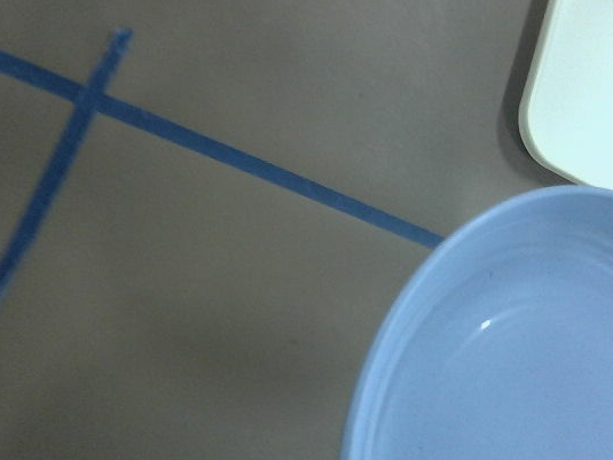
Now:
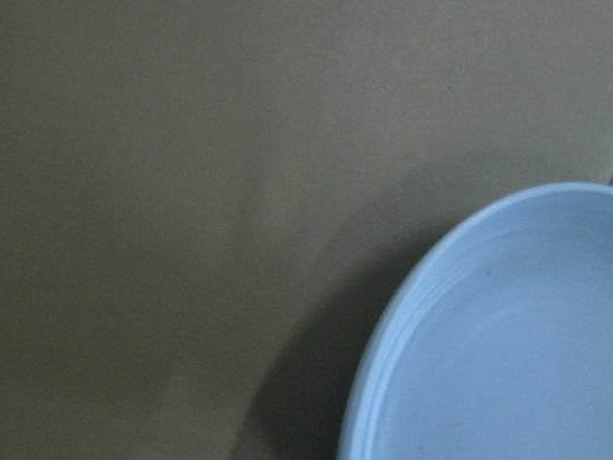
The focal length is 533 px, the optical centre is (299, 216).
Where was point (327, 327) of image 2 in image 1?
out of view
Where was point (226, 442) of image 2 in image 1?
out of view
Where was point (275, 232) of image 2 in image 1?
out of view
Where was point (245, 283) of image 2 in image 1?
out of view
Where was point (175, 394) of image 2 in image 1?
out of view
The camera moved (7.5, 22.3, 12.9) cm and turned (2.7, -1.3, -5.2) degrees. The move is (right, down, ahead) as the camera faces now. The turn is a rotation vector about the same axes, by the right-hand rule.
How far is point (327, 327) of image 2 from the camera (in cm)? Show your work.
Same point in image 1: out of view, so can't triangulate
Depth ≈ 17.4 cm
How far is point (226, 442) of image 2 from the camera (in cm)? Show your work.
Same point in image 1: out of view, so can't triangulate
Depth ≈ 16.1 cm
